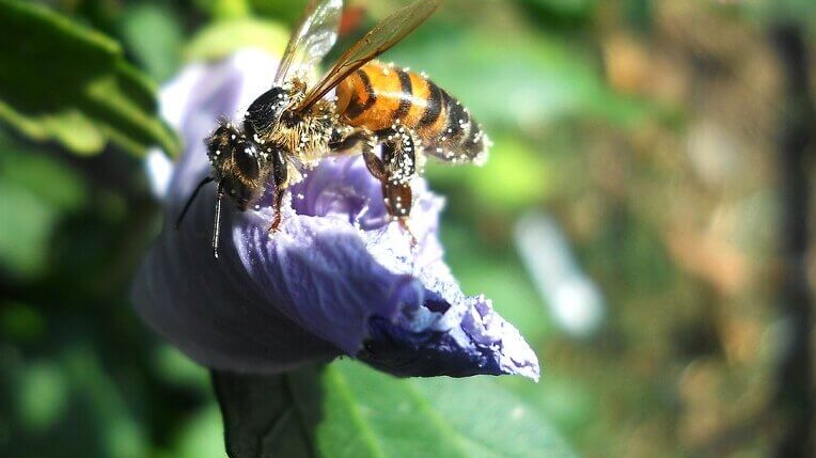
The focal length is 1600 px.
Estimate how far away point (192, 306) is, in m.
0.068
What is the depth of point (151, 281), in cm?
7.1
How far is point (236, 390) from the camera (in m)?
0.070
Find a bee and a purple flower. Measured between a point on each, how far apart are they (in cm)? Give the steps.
Bee: pixel (343, 119), depth: about 7.2 cm
Purple flower: pixel (307, 263), depth: about 6.3 cm
Offset across the image: about 0.6 cm
Depth offset = 7.2 - 6.3 = 0.9 cm
Distance = sqrt(offset across the image^2 + depth offset^2) = sqrt(0.6^2 + 0.9^2) = 1.1 cm
